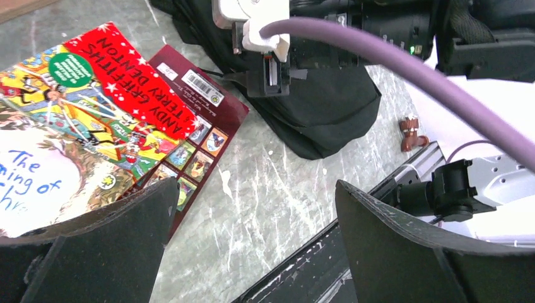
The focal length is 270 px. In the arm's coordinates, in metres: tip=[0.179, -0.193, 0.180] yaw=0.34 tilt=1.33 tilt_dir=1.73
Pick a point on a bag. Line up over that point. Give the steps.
Bag: at (323, 116)
Where the gripper would land: (163, 220)
Error right in the picture ≈ 0.198 m
Error up in the picture ≈ 0.167 m
Picture right, in the arm's axes = (cos(yaw), sin(yaw)) = (cos(0.34), sin(0.34)) = (0.943, 0.333)
Picture up, in the arm's axes = (-sin(yaw), cos(yaw)) = (-0.333, 0.943)
Move = error right × picture right + error up × picture up = 0.198 × (0.943, 0.333) + 0.167 × (-0.333, 0.943) = (0.131, 0.223) m
Target = tip + move = (0.179, -0.193) + (0.131, 0.223) = (0.310, 0.030) m
Distance to move = √(0.131² + 0.223²) = 0.259 m
Lined up already (within 0.02 m)? 0.259 ≥ 0.02, so no
